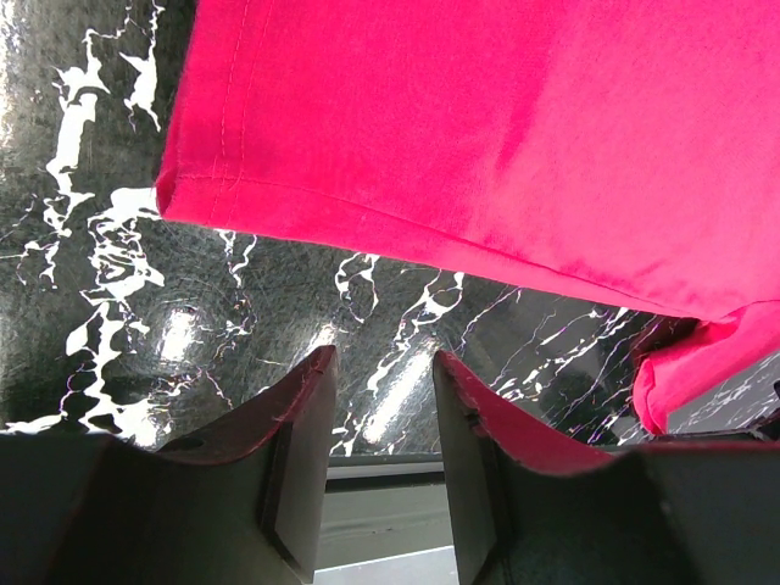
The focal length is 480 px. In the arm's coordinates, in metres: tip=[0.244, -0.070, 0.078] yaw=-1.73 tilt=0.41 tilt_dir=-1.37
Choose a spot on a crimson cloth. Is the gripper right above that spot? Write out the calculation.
Crimson cloth: at (580, 149)
Going straight down, the gripper lands at: (331, 251)
Gap right in the image: about 0.120 m
Gap up in the image: about 0.023 m
Image right, in the arm's axes = (cos(yaw), sin(yaw)) = (cos(-1.73), sin(-1.73)) = (-0.159, -0.987)
Image up, in the arm's axes = (-sin(yaw), cos(yaw)) = (0.987, -0.159)
Move = gap right * image right + gap up * image up = 0.120 * (-0.159, -0.987) + 0.023 * (0.987, -0.159) = (0.004, -0.122) m
New position = tip + move = (0.244, -0.070) + (0.004, -0.122) = (0.248, -0.192) m
Length of the move = sqrt(0.004^2 + (-0.122)^2) = 0.122 m
Lined up (within 0.02 m)? 0.122 >= 0.02, so no
